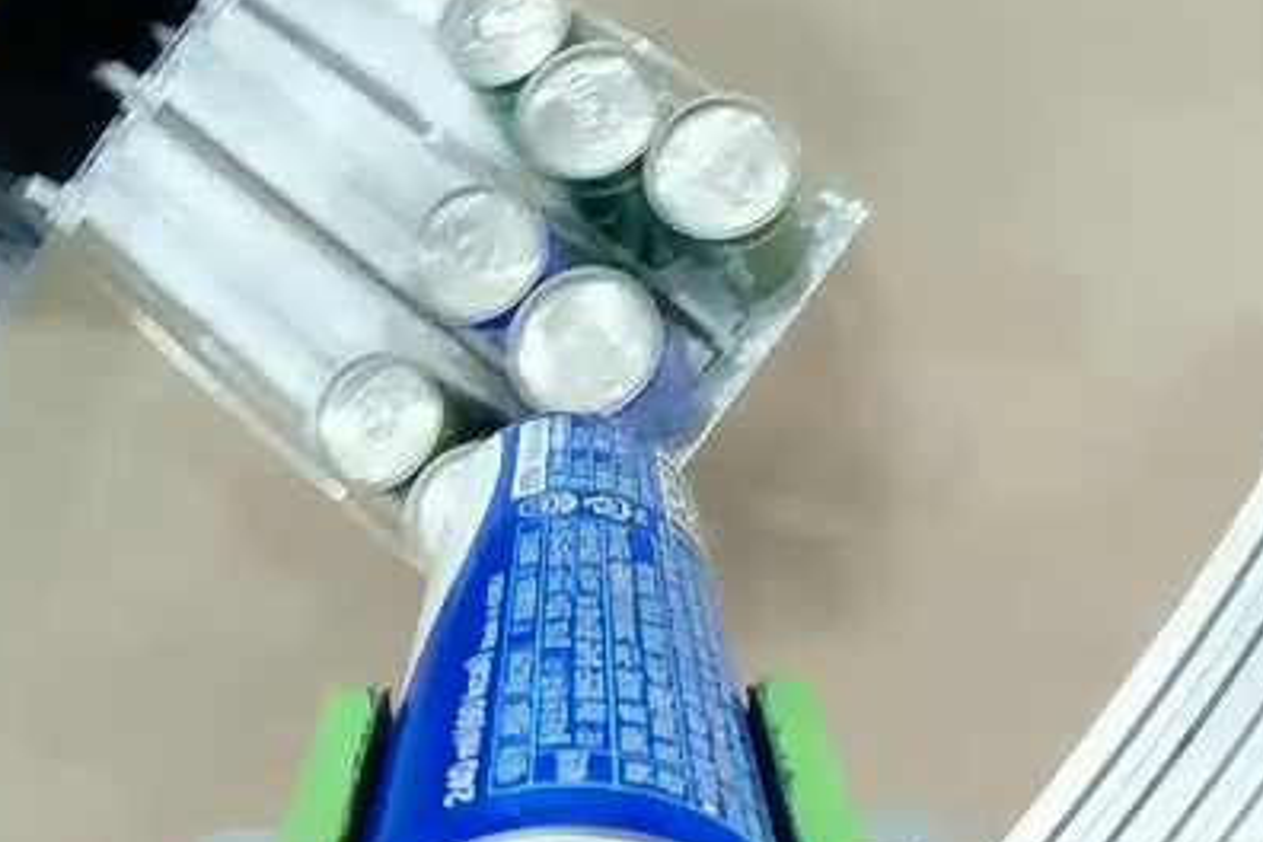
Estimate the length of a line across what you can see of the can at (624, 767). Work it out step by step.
True size ≈ 4.2 cm
Opposite edges: (381, 767), (757, 767)
Size in pixels = 757 − 381 = 376 px
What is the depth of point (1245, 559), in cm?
57.0
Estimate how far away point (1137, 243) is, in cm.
48.5
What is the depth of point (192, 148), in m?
0.601
